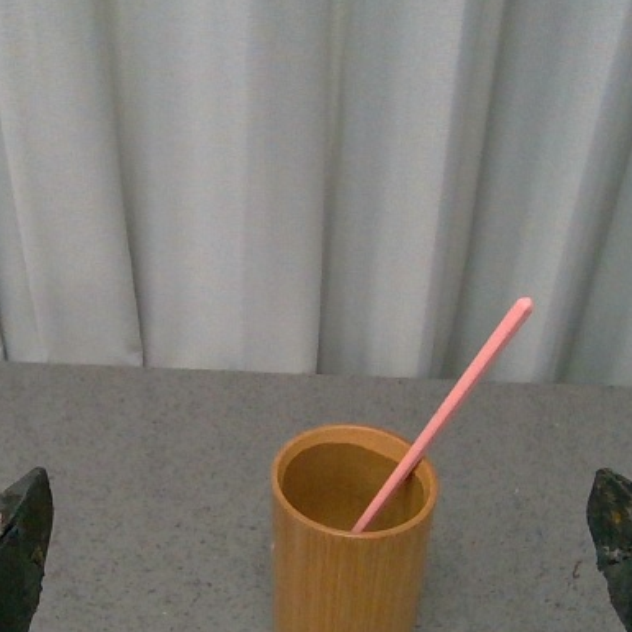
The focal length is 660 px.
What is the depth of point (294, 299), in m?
0.606
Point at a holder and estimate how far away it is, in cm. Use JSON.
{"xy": [352, 572], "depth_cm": 30.6}
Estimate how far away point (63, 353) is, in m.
0.646
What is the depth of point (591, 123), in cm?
51.5
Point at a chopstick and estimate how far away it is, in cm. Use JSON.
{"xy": [445, 414], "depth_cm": 31.4}
